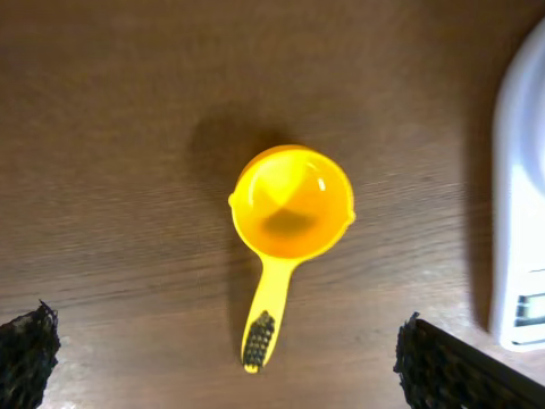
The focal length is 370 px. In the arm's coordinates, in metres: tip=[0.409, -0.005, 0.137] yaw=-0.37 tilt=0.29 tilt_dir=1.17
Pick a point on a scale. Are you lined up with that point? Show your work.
Scale: pixel (544, 175)
Spot straight below the gripper: (229, 221)
Gap right in the image ≈ 0.172 m
Gap up in the image ≈ 0.036 m
Image right, in the arm's axes = (cos(yaw), sin(yaw)) = (cos(-0.37), sin(-0.37)) = (0.932, -0.362)
Image up, in the arm's axes = (-sin(yaw), cos(yaw)) = (0.362, 0.932)
Move = gap right × image right + gap up × image up = 0.172 × (0.932, -0.362) + 0.036 × (0.362, 0.932) = (0.173, -0.029) m
Target = tip + move = (0.409, -0.005) + (0.173, -0.029) = (0.582, -0.034) m
Distance to move = √(0.173² + (-0.029)²) = 0.175 m
Lined up (within 0.02 m)? 0.175 ≥ 0.02, so no
